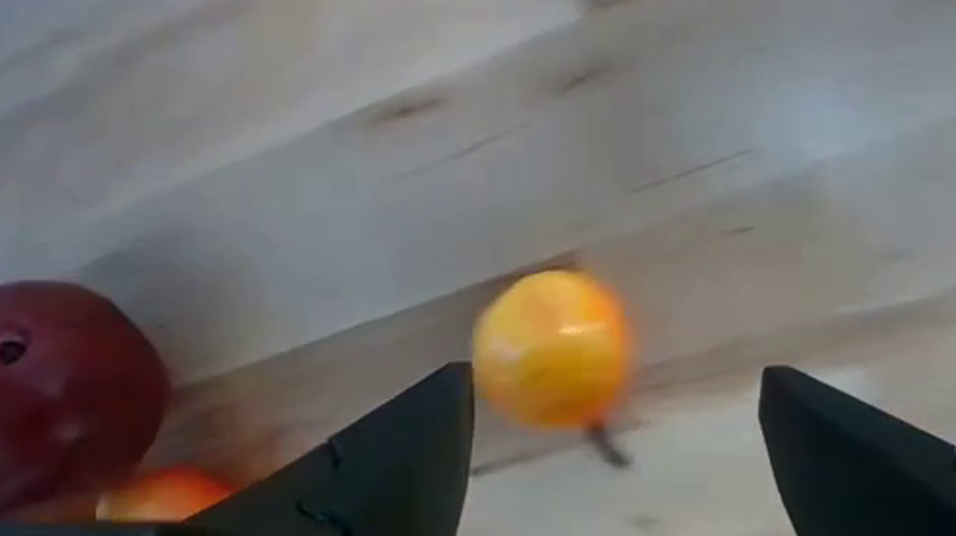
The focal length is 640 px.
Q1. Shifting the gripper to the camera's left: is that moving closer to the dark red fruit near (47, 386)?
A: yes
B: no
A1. A

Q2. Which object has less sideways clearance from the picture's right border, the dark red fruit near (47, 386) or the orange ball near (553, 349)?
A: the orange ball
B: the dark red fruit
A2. A

